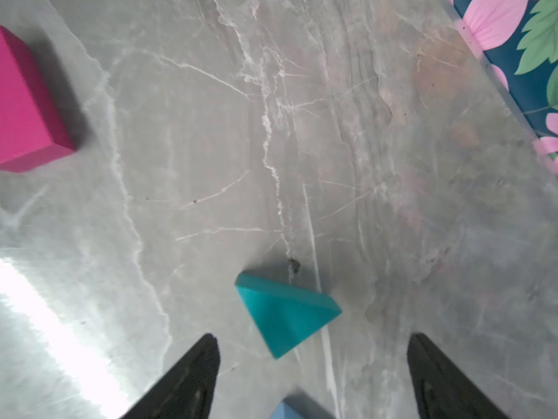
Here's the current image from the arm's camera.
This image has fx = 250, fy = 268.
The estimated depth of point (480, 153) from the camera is 18.1 cm.
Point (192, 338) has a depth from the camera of 14.7 cm.
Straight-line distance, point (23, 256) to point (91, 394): 7.6 cm.
